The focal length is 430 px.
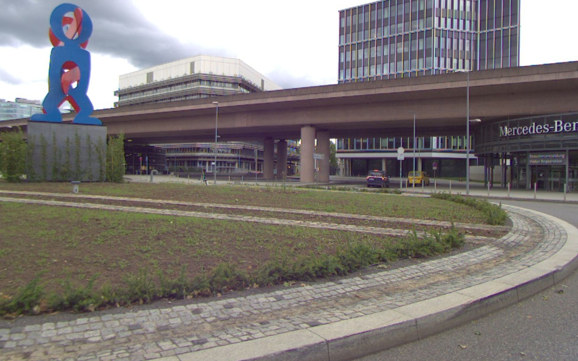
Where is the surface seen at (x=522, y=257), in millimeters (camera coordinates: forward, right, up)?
(6670, 3389, -1080)

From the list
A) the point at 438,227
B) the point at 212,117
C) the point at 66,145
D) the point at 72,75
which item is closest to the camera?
the point at 438,227

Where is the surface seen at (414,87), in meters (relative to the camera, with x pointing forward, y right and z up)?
(48.73, 13.81, 9.99)

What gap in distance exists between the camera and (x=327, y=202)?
1257cm

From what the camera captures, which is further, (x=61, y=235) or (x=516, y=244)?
(x=516, y=244)

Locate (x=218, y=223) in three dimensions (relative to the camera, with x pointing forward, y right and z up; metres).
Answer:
(7.91, -1.30, -0.77)

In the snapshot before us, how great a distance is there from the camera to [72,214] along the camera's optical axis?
8027 mm

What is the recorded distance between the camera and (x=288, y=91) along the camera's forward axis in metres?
56.2

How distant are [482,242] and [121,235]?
5.97 meters

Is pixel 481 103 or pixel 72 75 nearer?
pixel 72 75

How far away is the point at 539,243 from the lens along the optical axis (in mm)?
8067

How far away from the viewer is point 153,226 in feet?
24.1

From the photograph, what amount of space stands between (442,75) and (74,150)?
40.4 m

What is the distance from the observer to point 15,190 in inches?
470

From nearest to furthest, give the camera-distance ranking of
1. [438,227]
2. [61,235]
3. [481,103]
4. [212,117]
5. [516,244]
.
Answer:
[61,235] → [516,244] → [438,227] → [481,103] → [212,117]

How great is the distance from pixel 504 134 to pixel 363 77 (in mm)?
16165

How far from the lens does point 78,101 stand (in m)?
17.9

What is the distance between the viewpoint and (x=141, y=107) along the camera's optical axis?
71.0 metres

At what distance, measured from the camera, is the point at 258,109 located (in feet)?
209

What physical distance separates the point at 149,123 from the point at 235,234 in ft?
242

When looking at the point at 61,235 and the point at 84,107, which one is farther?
the point at 84,107

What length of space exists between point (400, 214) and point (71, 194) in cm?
869

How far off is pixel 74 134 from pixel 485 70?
41.3 m
